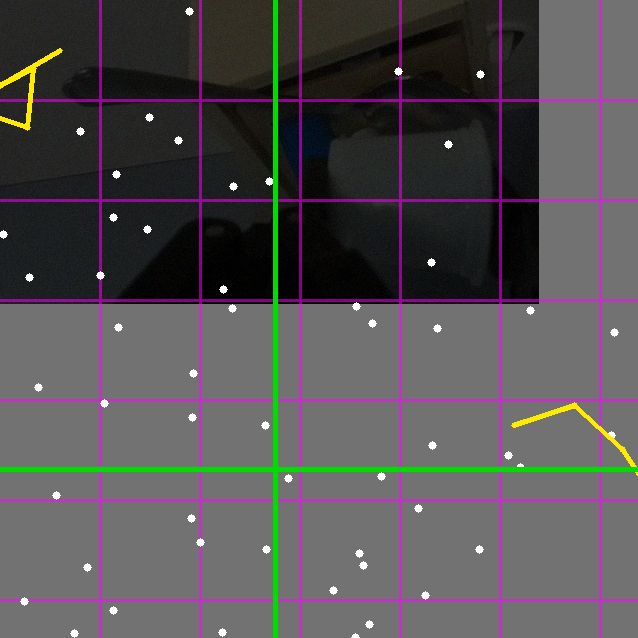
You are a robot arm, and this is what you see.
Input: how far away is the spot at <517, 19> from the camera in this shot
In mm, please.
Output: 415
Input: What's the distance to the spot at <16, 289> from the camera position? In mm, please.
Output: 499
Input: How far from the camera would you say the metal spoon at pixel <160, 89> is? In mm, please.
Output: 227
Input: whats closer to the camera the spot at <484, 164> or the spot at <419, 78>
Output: spot at <484, 164>
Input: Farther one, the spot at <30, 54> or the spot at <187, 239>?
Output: spot at <30, 54>
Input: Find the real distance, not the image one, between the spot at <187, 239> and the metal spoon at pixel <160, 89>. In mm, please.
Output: 123
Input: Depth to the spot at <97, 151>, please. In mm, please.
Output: 525
